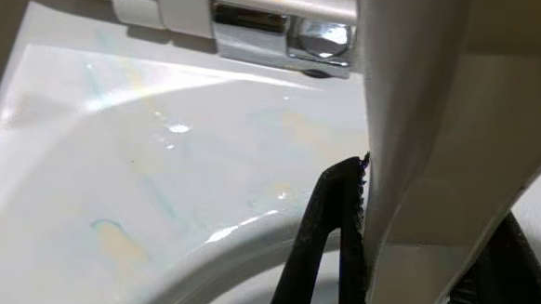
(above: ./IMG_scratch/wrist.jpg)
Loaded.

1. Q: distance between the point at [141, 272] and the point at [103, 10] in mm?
About 116 mm
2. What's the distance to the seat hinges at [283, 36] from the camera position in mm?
About 246 mm
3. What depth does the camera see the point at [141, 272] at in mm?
About 233 mm
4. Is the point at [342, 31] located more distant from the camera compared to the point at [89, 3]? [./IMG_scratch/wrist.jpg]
No
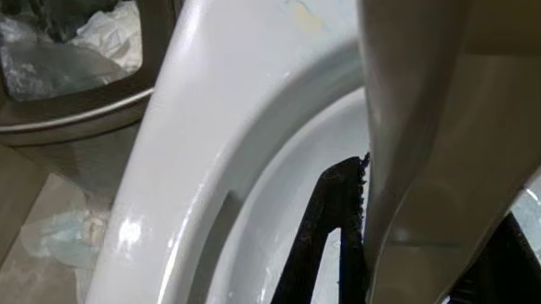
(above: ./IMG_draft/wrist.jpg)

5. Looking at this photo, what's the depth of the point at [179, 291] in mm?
About 301 mm
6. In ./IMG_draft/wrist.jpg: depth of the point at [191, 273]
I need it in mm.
About 310 mm
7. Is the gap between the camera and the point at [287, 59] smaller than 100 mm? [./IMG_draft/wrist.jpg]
No
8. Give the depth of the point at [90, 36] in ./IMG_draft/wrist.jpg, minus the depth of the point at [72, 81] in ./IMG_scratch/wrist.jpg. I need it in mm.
336 mm
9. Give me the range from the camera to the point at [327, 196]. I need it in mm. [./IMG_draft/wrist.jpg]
About 113 mm
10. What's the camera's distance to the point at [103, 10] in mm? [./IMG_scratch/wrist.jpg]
About 275 mm
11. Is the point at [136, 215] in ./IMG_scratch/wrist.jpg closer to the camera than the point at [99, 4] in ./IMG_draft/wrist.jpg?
Yes
